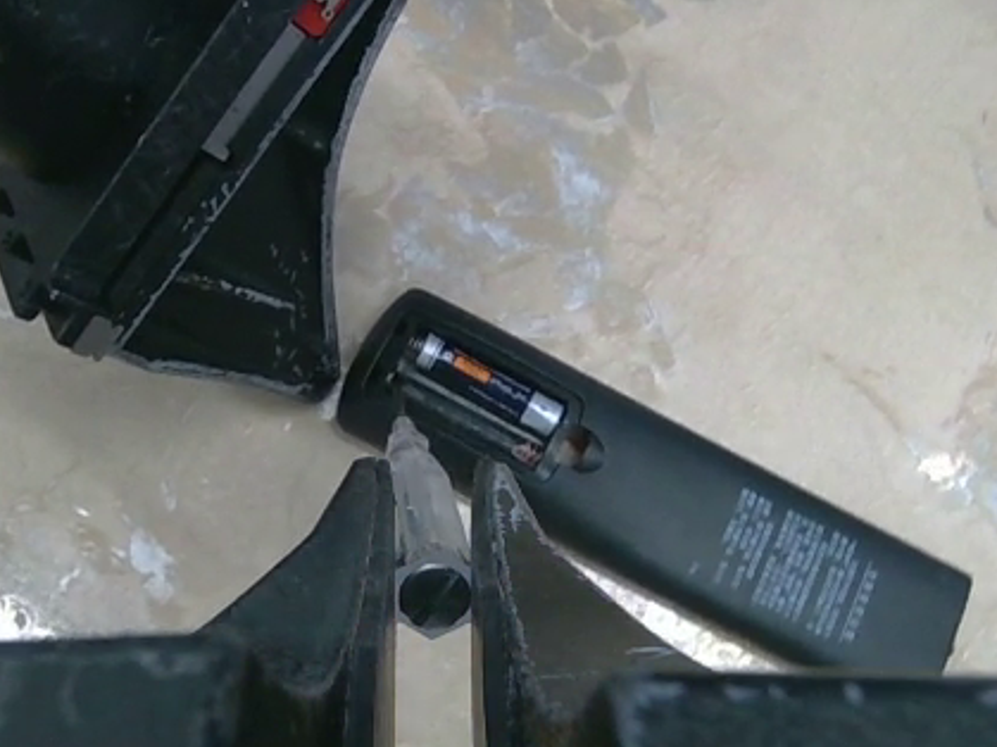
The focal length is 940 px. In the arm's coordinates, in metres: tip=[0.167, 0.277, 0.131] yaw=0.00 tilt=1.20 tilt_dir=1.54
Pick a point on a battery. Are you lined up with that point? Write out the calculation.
Battery: at (443, 362)
Going straight down, the gripper lands at: (411, 568)
Gap right in the picture ≈ 0.007 m
Gap up in the picture ≈ 0.053 m
Picture right, in the arm's axes = (cos(yaw), sin(yaw)) = (cos(0.00), sin(0.00)) = (1.000, 0.000)
Picture up, in the arm's axes = (-sin(yaw), cos(yaw)) = (0.000, 1.000)
Move = gap right × picture right + gap up × picture up = 0.007 × (1.000, 0.000) + 0.053 × (0.000, 1.000) = (0.007, 0.053) m
Target = tip + move = (0.167, 0.277) + (0.007, 0.053) = (0.174, 0.330) m
Distance to move = √(0.007² + 0.053²) = 0.053 m
Lined up (within 0.02 m)? 0.053 ≥ 0.02, so no
